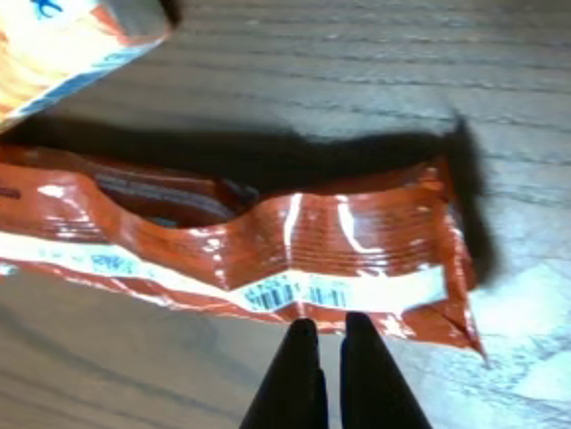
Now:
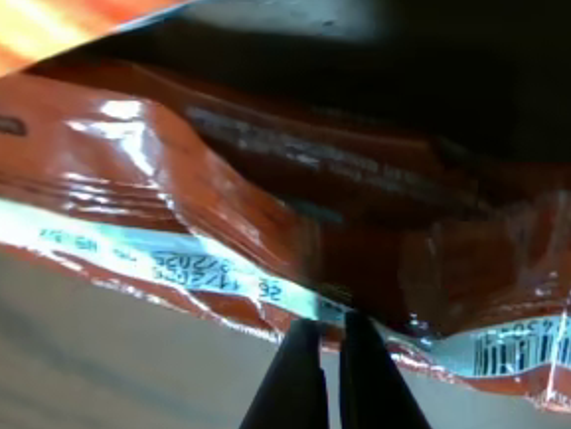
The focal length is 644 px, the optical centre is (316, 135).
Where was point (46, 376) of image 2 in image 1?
[26, 355]
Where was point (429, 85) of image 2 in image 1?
[183, 136]
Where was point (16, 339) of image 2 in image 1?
[7, 328]
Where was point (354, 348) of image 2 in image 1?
on the gripper
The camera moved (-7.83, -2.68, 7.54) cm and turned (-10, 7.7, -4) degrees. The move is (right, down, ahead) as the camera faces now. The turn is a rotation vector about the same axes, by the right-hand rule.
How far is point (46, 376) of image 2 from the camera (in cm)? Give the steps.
In image 1: (26, 355)
Lens distortion: small
Corrected for the turn = (26, 355) rotated by (10, -7.7, 4) degrees = (-82, 223)
Shift in y = 223 − 376 = -153 px
Pixels from centre = 223 − 135 = 88 px
Depth = (focal length × move down − pixels from centre × move ahead) / shift = (644 × (-2.68) − 88 × 7.54) / (-153) = (-1725.92 − 663.52) / (-153) = -2389.44 / (-153) = 15.6 cm
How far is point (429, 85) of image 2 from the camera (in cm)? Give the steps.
In image 1: (183, 136)
Lens distortion: small
Corrected for the turn = (183, 136) rotated by (10, -7.7, 4) degrees = (91, 7)
Shift in x = 91 − 429 = -338 px
Pixels from centre = 91 − 316 = -225 px
Depth = (focal length × move right − pixels from centre × move ahead) / shift = (644 × (-7.83) − (-225) × 7.54) / (-338) = (-5042.52 − (-1696.5)) / (-338) = -3346.02 / (-338) = 9.9 cm
